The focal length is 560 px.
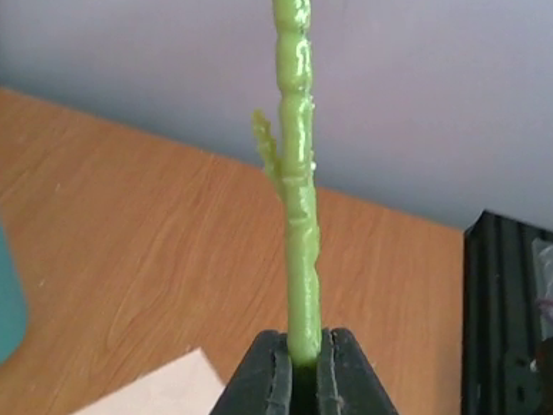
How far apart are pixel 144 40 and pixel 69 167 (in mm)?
185

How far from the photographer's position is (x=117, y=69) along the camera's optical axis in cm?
73.5

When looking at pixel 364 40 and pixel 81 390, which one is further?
pixel 364 40

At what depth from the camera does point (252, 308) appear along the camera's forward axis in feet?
1.829

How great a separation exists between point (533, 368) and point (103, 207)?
0.471 metres

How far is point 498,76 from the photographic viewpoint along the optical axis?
59.7 cm

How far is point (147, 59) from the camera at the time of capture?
71.2cm

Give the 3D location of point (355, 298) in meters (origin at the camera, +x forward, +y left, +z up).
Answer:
(0.587, -0.082, -0.094)

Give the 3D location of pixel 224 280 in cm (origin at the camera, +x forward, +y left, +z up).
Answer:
(57.6, 5.2, -7.3)

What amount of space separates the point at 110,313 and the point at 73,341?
0.133 feet

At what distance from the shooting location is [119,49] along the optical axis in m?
0.714

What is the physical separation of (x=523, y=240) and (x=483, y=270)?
83mm

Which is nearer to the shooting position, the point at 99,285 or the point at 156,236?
the point at 99,285

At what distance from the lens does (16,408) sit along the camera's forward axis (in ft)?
1.491

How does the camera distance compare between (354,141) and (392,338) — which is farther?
(354,141)

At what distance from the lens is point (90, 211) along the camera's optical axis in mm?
612

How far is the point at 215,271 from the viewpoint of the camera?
22.91 inches

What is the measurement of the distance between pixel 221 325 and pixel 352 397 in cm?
48.2

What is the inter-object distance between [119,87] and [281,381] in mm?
734

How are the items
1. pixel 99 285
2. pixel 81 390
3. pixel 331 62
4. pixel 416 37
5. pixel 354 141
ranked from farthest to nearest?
pixel 354 141 → pixel 331 62 → pixel 416 37 → pixel 99 285 → pixel 81 390

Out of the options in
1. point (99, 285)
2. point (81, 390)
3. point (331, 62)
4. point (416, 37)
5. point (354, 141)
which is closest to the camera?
point (81, 390)

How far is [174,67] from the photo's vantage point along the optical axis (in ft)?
2.325

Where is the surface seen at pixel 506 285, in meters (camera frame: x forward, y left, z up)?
(0.631, -0.261, -0.088)
